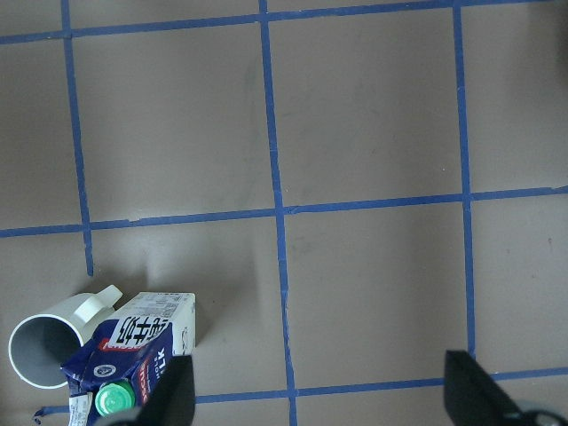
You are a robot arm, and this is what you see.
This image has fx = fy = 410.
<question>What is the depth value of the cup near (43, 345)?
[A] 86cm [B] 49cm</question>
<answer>[B]</answer>
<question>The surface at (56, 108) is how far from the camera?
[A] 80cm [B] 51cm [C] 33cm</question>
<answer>[B]</answer>
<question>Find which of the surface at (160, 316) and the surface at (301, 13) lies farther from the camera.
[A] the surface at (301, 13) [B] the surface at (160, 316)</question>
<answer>[A]</answer>
